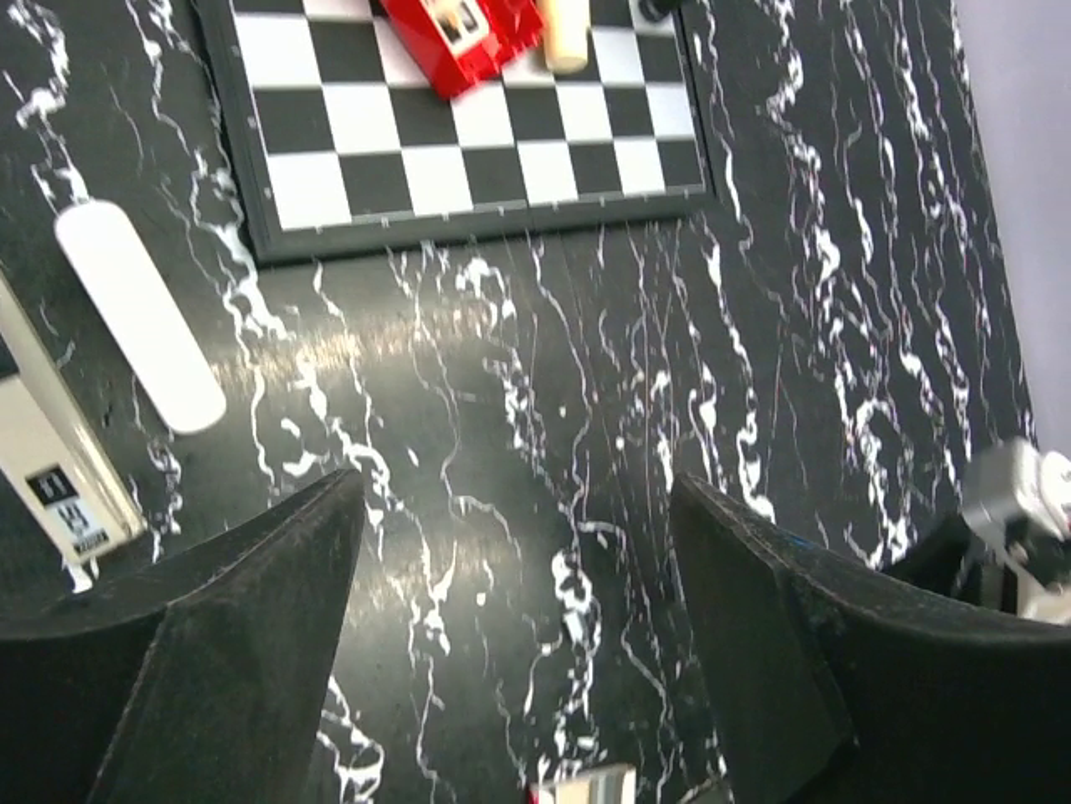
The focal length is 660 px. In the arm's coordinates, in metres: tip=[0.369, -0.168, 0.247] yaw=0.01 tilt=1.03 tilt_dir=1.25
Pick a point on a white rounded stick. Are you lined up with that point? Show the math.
White rounded stick: at (97, 238)
Going straight down, the gripper lands at: (318, 466)
Gap right in the image ≈ -0.102 m
Gap up in the image ≈ 0.096 m
Image right, in the arm's axes = (cos(yaw), sin(yaw)) = (cos(0.01), sin(0.01)) = (1.000, 0.010)
Image up, in the arm's axes = (-sin(yaw), cos(yaw)) = (-0.010, 1.000)
Move = gap right · image right + gap up · image up = -0.102 · (1.000, 0.010) + 0.096 · (-0.010, 1.000) = (-0.103, 0.095) m
Goal = tip + move = (0.369, -0.168) + (-0.103, 0.095) = (0.266, -0.073) m
Distance to move = √((-0.103)² + 0.095²) = 0.140 m
Lined up (within 0.02 m)? 0.140 ≥ 0.02, so no
